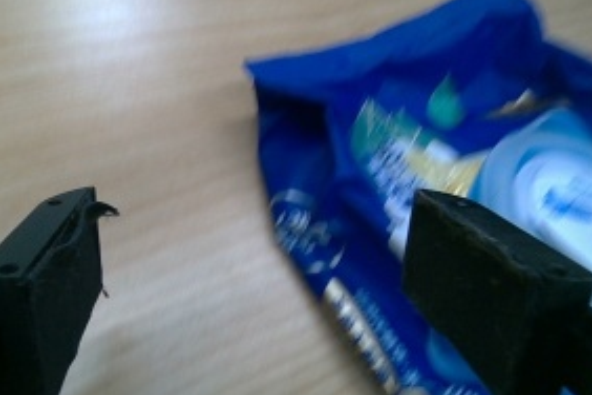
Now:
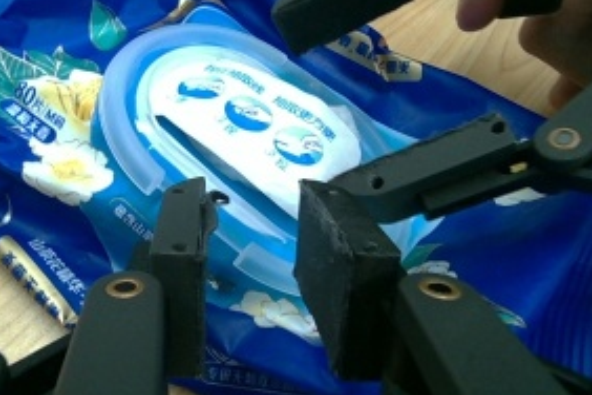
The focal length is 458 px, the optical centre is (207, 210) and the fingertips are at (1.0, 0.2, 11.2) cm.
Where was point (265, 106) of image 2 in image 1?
out of view
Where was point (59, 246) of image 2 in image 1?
[383, 302]
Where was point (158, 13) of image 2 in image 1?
[498, 100]
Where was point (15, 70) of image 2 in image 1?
[378, 127]
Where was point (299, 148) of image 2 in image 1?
out of view
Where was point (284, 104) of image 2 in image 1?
out of view
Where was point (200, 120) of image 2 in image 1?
[584, 241]
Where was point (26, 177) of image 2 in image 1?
[391, 241]
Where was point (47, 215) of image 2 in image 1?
[376, 269]
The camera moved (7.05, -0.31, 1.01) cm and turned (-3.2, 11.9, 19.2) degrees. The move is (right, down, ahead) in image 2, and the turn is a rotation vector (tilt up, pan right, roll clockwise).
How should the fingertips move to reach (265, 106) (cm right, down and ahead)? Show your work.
In image 1: out of view, so can't triangulate
Depth ≈ 13.3 cm
Right of the camera = (x − centre x) × depth / focal length = (265 − 207) × 13.3 / 458 = 1.7 cm
Down from the camera = (y − centre y) × depth / focal length = (106 − 210) × 13.3 / 458 = -3.0 cm
From the fingertips = (right, down, depth) − fingertips = (1.7, -3.0, 13.3) − (1.0, 0.2, 11.2) = (0.7, -3.2, 2.1) cm
Between the fingers? no
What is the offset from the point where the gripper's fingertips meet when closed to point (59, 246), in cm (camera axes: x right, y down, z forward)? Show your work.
In image 1: (383, 302)
Lens distortion: small
With the camera's turn undone = (383, 302) rotated by (3.2, -11.9, -19.2) degrees = (296, 228)
Shift in x = 296 − 59 = 237 px
Pixels from centre = 296 − 207 = 89 px
Depth = (focal length × move right − pixels from centre × move ahead) / shift = (458 × 7.05 − 89 × 1.01) / 237 = (3228.9 − 89.89) / 237 = 3139.01 / 237 = 13.2 cm
Right of the camera = (x − centre x) × depth / focal length = (59 − 207) × 13.2 / 458 = -4.3 cm
Down from the camera = (y − centre y) × depth / focal length = (246 − 210) × 13.2 / 458 = 1.0 cm
From the fingertips = (right, down, depth) − fingertips = (-4.3, 1.0, 13.2) − (1.0, 0.2, 11.2) = (-5.3, 0.8, 2.0) cm
Between the fingers? no
